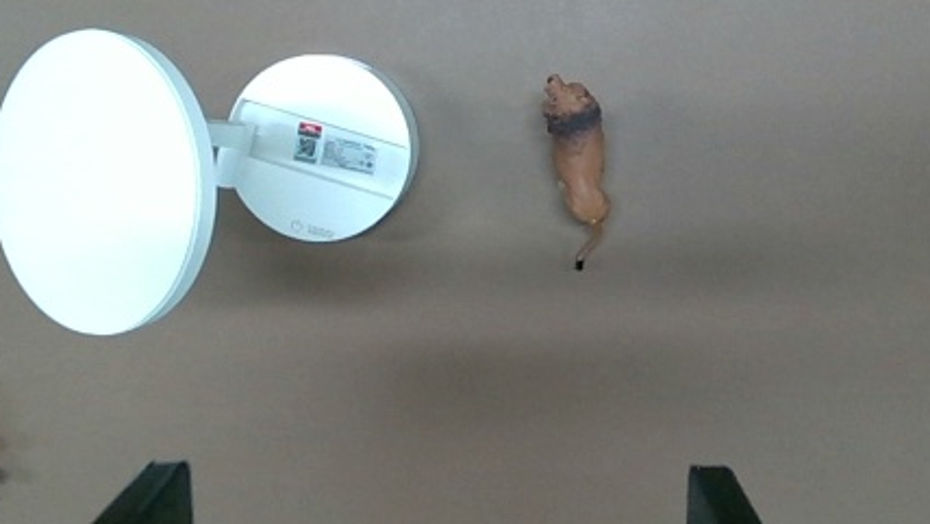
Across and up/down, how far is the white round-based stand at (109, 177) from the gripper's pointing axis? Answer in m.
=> left: 0.137m, up: 0.044m
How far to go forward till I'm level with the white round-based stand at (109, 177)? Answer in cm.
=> approximately 15.9cm
